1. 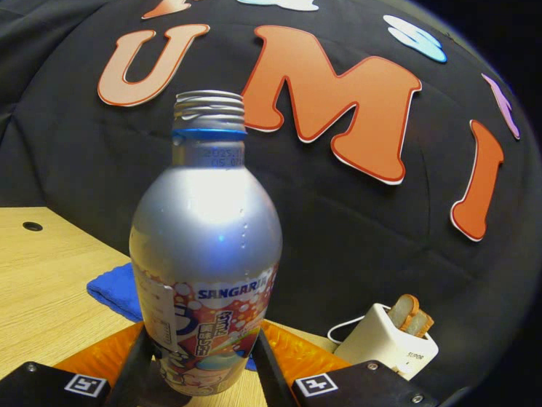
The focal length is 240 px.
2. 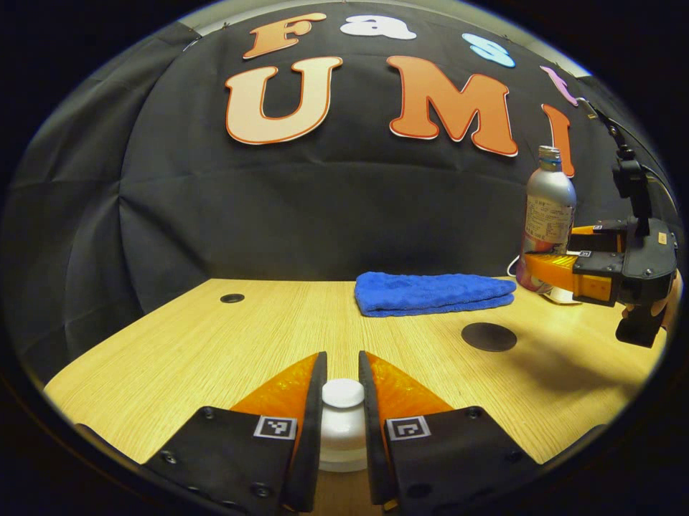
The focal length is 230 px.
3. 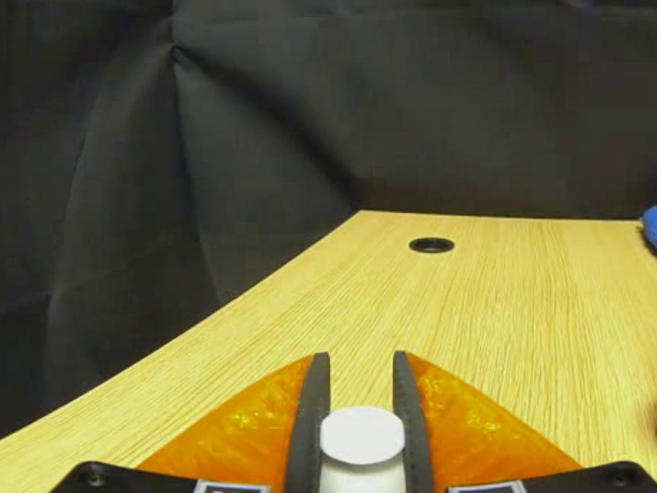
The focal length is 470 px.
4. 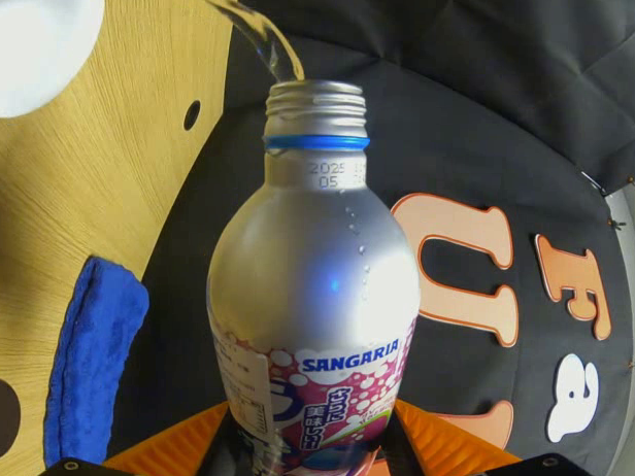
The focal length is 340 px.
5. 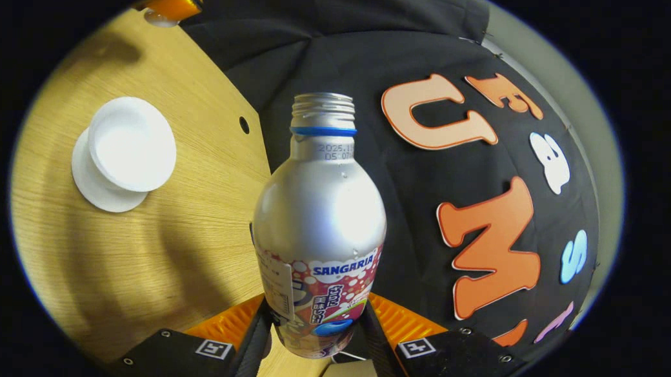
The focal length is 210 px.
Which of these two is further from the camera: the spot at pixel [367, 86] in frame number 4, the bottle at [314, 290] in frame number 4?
Checking the spot at pixel [367, 86] in frame number 4 against the bottle at [314, 290] in frame number 4, the farther from the camera turns out to be the spot at pixel [367, 86] in frame number 4.
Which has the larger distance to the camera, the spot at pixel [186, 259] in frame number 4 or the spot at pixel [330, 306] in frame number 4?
Looking at the spot at pixel [186, 259] in frame number 4 and the spot at pixel [330, 306] in frame number 4, the one further back is the spot at pixel [186, 259] in frame number 4.
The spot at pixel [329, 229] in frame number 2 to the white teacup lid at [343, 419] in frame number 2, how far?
The distance separating the spot at pixel [329, 229] in frame number 2 and the white teacup lid at [343, 419] in frame number 2 is roughly 50.3 centimetres.
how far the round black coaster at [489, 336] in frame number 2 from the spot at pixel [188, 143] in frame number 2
The real-world distance between the round black coaster at [489, 336] in frame number 2 and the spot at pixel [188, 143] in frame number 2 is approximately 81.9 centimetres.
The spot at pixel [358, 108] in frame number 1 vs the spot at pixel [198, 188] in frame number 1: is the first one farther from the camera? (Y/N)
Y
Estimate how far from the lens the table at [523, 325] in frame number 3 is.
The table at [523, 325] in frame number 3 lies at roughly 35.9 centimetres from the camera.
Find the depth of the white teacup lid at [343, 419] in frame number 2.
The distance from the camera to the white teacup lid at [343, 419] in frame number 2 is 8.0 centimetres.
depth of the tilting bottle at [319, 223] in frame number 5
Measured from the camera, the tilting bottle at [319, 223] in frame number 5 is 7.4 centimetres away.
